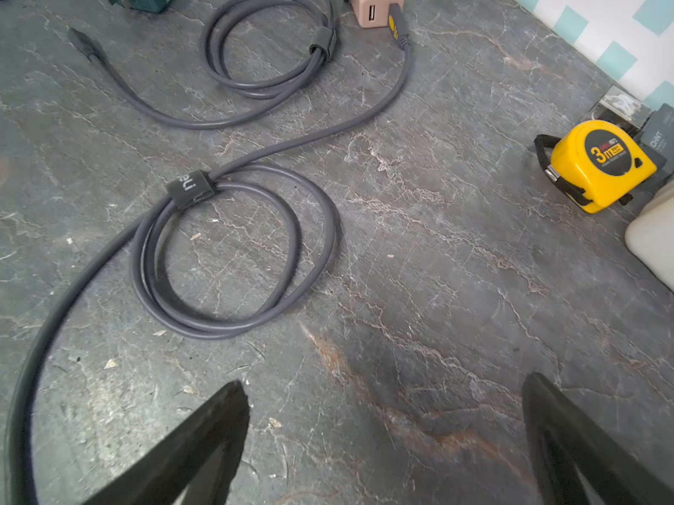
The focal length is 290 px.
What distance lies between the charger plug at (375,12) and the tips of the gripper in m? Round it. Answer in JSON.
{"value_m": 0.29}
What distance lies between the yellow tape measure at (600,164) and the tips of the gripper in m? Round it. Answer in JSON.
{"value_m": 0.20}
